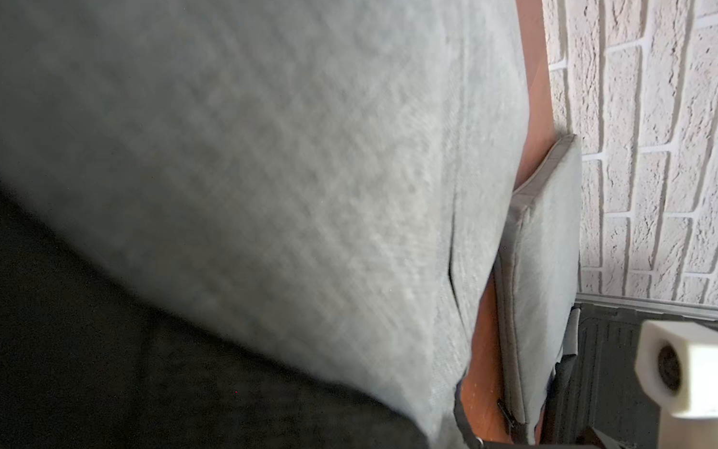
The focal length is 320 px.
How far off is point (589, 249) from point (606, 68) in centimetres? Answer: 35.7 centimeters
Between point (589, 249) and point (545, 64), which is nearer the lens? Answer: point (545, 64)
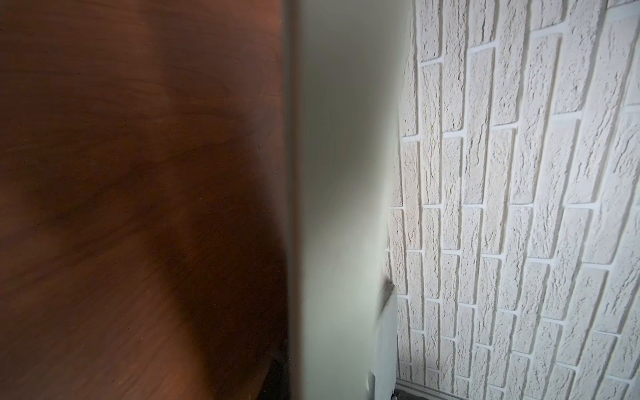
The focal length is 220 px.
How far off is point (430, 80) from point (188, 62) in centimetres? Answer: 50.4 centimeters
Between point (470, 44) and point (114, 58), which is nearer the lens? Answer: point (114, 58)
